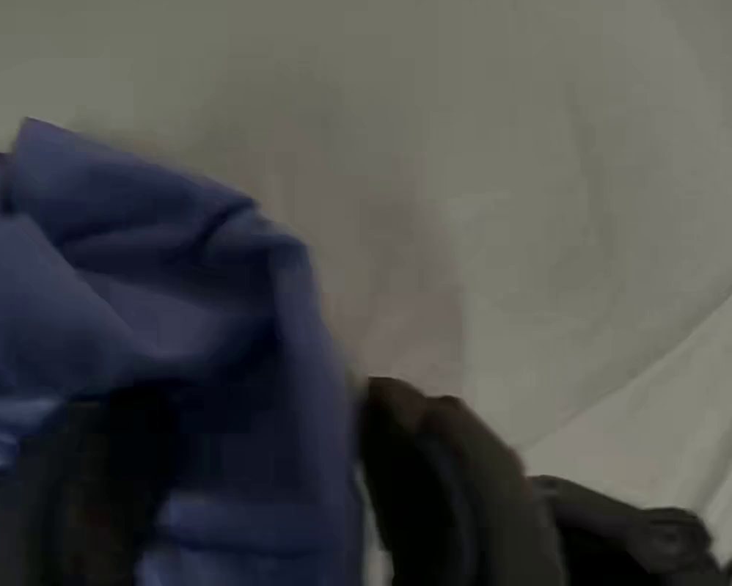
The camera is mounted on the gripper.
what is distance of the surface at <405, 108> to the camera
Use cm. Approximately 14 centimeters.
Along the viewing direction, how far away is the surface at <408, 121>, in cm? It's about 14 centimeters away.
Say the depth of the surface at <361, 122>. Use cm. I'd estimate 14 centimeters.
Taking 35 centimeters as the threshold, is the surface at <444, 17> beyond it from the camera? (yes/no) No.
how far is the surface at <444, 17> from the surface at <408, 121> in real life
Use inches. Approximately 3 inches.
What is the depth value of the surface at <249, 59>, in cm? The camera is 13 centimeters from the surface at <249, 59>.
